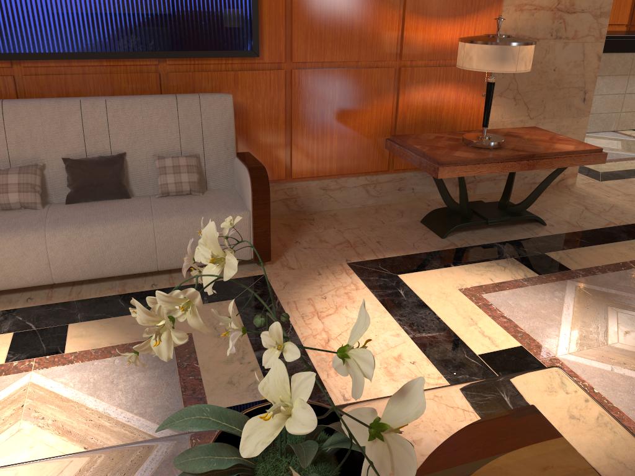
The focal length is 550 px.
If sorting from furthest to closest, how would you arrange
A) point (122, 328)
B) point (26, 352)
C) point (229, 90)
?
point (229, 90) > point (122, 328) > point (26, 352)

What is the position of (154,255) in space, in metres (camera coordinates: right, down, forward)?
(-0.88, 0.21, 2.98)

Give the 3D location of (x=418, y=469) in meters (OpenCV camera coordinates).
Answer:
(0.23, 0.58, 1.26)

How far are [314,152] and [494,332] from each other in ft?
5.96

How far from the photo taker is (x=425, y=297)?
9.71 ft

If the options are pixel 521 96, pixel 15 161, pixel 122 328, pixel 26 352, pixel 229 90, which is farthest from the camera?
pixel 521 96

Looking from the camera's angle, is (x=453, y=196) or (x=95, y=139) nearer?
(x=95, y=139)

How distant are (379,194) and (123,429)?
269 centimetres

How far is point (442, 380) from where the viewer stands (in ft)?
7.59

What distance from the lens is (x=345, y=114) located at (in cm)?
386

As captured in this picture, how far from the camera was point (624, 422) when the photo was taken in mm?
2107

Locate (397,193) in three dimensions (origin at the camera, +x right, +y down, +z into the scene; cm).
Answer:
(62, -18, 429)

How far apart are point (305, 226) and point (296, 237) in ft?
0.63

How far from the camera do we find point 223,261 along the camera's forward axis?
100 centimetres

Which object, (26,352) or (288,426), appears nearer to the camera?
(288,426)

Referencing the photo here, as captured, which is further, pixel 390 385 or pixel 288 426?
pixel 390 385

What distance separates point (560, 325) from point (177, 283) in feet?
6.62

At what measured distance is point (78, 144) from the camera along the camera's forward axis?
3.07 metres

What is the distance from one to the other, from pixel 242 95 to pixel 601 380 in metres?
2.57

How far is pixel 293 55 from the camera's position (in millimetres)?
3590

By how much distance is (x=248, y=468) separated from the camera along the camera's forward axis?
3.41 ft

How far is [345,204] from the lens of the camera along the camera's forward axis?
164 inches

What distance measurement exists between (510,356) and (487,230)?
1.48 metres
